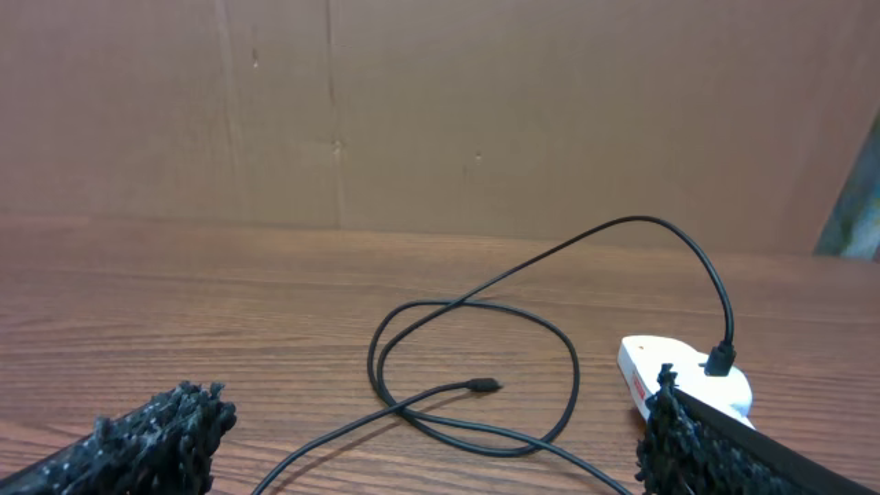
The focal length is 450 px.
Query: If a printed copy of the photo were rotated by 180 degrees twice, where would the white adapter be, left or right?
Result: right
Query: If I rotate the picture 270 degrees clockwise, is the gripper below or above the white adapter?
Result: below
